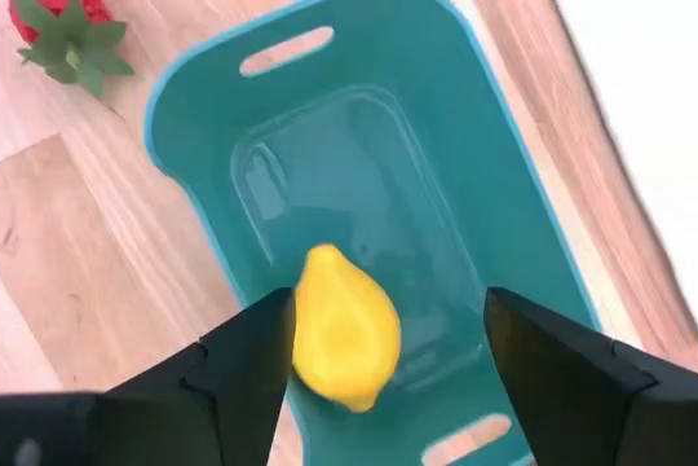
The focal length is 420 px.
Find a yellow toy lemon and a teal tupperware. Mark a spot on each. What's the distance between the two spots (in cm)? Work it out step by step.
Yellow toy lemon: at (348, 334), depth ≈ 14.1 cm
Teal tupperware: at (350, 149), depth ≈ 18.1 cm
Offset in the image plane ≈ 7.0 cm
Depth offset = 18.1 - 14.1 = 4.0 cm
Distance = sqrt(offset in the image plane^2 + depth offset^2) = sqrt(7.0^2 + 4.0^2) = 8.1 cm
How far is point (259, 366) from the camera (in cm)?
7.7
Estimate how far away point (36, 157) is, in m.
0.171
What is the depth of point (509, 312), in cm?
9.2
